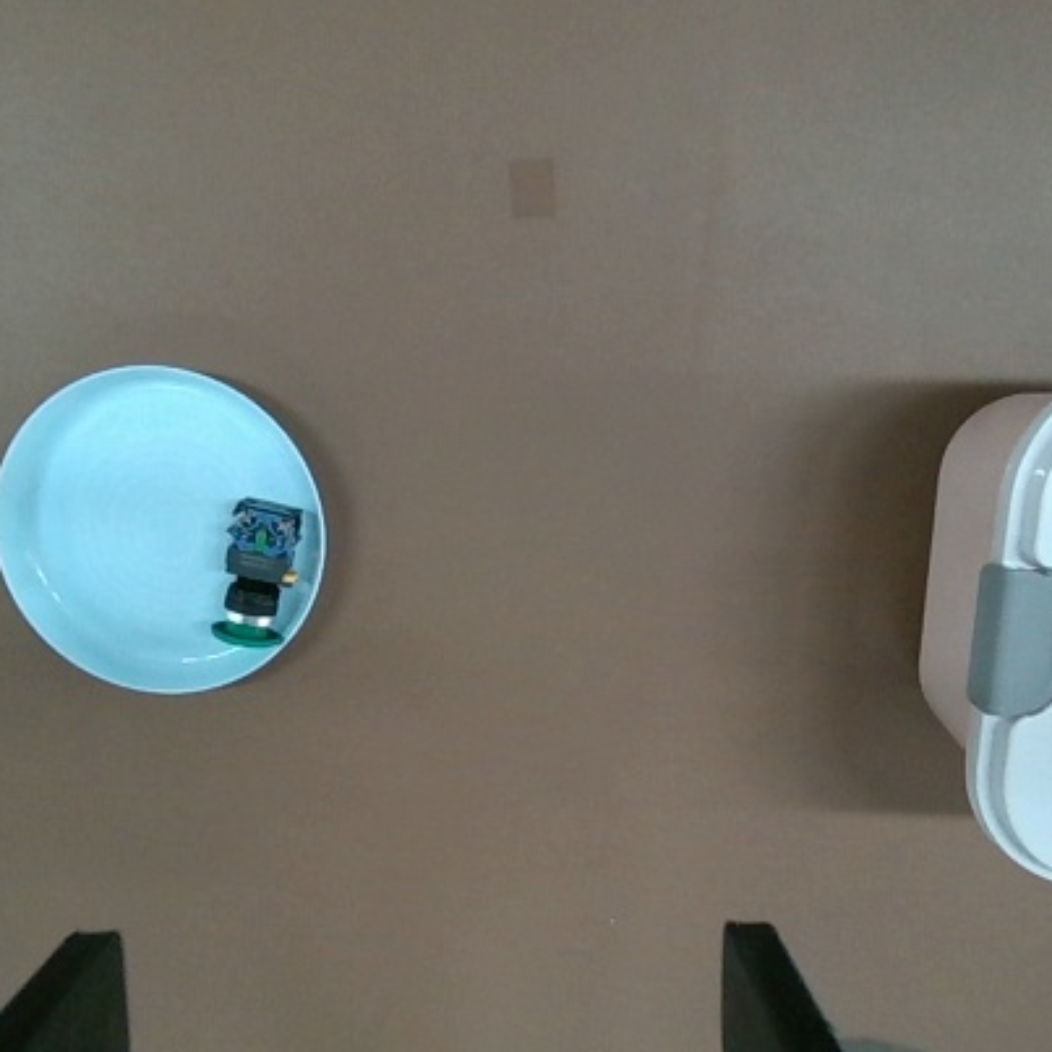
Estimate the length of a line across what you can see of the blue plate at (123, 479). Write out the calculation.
True size ≈ 18.2 cm
Edge pixels: (136, 686), (181, 371)
Size in the image = √((181 − 136)² + (686 − 371)²) = 318 px
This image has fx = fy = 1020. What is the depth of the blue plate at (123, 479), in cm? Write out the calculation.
Distance = focal length × true size / size in the image = 1020 × 18.2 / 318 = 58.4 cm
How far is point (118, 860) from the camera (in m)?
0.623
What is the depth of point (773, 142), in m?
0.522
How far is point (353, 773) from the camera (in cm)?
60.8
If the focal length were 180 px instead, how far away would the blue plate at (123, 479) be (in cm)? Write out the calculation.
Distance = focal length × true size / size in the image = 180 × 18.2 / 318 = 10.3 cm
